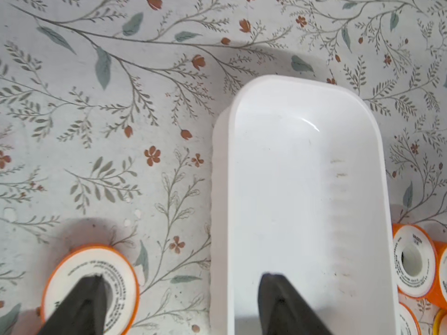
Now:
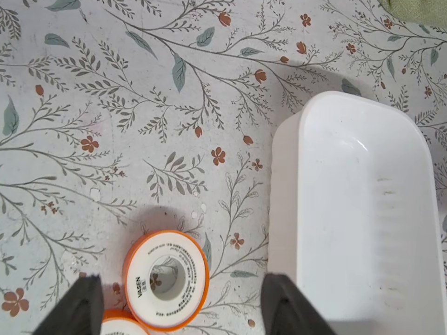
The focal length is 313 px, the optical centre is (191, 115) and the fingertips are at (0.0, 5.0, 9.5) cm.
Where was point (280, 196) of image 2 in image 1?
[217, 194]
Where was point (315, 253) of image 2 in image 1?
[260, 247]
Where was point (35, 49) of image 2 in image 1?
out of view
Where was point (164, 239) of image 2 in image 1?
[86, 257]
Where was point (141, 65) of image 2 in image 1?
[58, 64]
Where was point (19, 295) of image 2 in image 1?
out of view
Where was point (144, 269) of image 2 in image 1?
[64, 292]
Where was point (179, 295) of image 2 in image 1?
[108, 313]
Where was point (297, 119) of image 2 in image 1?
[230, 109]
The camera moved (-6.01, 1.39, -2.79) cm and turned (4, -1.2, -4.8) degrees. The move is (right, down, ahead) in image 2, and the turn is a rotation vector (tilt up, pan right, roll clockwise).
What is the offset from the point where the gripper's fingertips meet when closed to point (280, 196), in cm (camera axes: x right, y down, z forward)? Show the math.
Match in image 1: (217, 194)
Lens distortion: small
With the camera's turn undone = (217, 194) rotated by (-4, 1.2, 4.8) degrees = (216, 220)
Shift in x = 216 - 280 = -64 px
Pixels from centre = 216 - 191 = 25 px
Depth = (focal length * move right - pixels from centre * move ahead) / shift = (313 * (-6.01) - 25 * (-2.79)) / (-64) = (-1881.13 - (-69.75)) / (-64) = -1811.38 / (-64) = 28.3 cm
Right of the camera: about 8.1 cm
Down from the camera: about 6.9 cm
From the fingertips = (right, down, depth) - fingertips = (8.1, 6.9, 28.3) - (0.0, 5.0, 9.5) = (8.1, 1.9, 18.8) cm
Would the fingertips close on that exact spot? no
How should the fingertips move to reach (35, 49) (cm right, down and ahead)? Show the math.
Match in image 1: out of view, so can't triangulate
Estimated depth: about 28.2 cm
Right of the camera: about -14.0 cm
Down from the camera: about -5.6 cm
From the fingertips = (right, down, depth) - fingertips = (-14.0, -5.6, 28.2) - (0.0, 5.0, 9.5) = (-14.0, -10.6, 18.7) cm
Would the fingertips close on that exact spot? no
